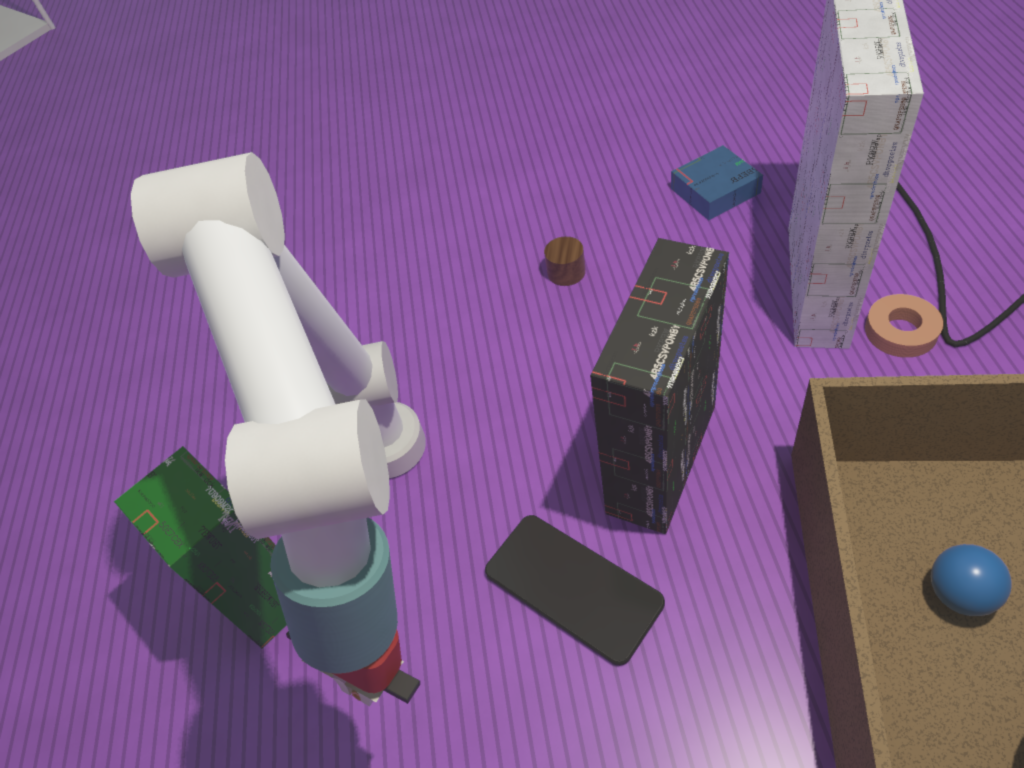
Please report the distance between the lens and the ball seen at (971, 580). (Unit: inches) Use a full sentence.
Measured from the camera, the ball seen at (971, 580) is 24.3 inches away.
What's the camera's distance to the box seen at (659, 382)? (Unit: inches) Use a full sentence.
The depth of the box seen at (659, 382) is 22.6 inches.
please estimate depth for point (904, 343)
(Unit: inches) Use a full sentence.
The camera is separated from point (904, 343) by 31.5 inches.
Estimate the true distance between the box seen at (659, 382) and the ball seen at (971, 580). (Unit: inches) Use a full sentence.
The vector from the box seen at (659, 382) to the ball seen at (971, 580) has a length of 11.5 inches.
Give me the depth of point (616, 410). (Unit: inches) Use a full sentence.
The camera sees point (616, 410) at a depth of 24.0 inches.
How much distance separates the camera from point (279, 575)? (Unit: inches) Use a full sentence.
Point (279, 575) sits 17.1 inches from the camera.
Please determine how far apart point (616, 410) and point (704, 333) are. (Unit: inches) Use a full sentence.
Between point (616, 410) and point (704, 333), the distance is 3.9 inches.
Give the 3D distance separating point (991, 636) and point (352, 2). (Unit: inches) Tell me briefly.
Straight-line distance, point (991, 636) to point (352, 2): 53.5 inches.
